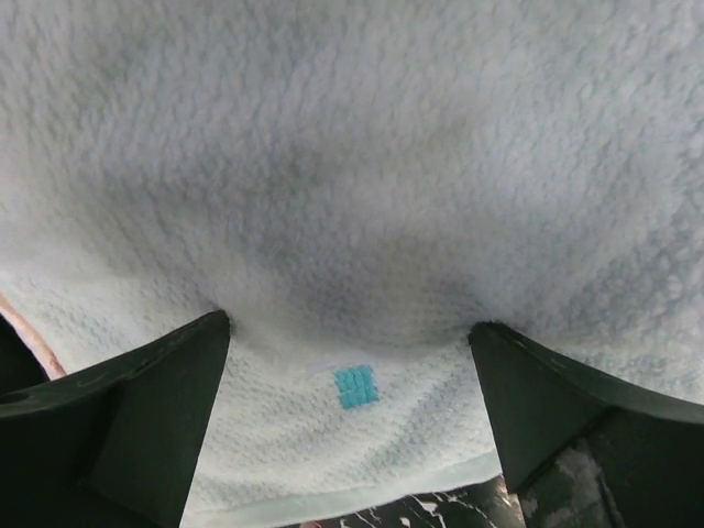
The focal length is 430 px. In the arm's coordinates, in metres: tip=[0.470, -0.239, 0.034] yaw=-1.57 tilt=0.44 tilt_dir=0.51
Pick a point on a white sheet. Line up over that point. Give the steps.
White sheet: pixel (370, 178)
Going straight down, the gripper lands at: (348, 323)
Error right in the image ≈ 0.008 m
Error up in the image ≈ 0.055 m
Image right, in the arm's axes = (cos(yaw), sin(yaw)) = (cos(-1.57), sin(-1.57)) = (0.001, -1.000)
Image up, in the arm's axes = (-sin(yaw), cos(yaw)) = (1.000, 0.001)
Move = error right × image right + error up × image up = 0.008 × (0.001, -1.000) + 0.055 × (1.000, 0.001) = (0.055, -0.008) m
New position = tip + move = (0.470, -0.239) + (0.055, -0.008) = (0.525, -0.247) m
Length of the move = √(0.055² + (-0.008)²) = 0.056 m
Lined up already (within 0.02 m)? 0.056 ≥ 0.02, so no
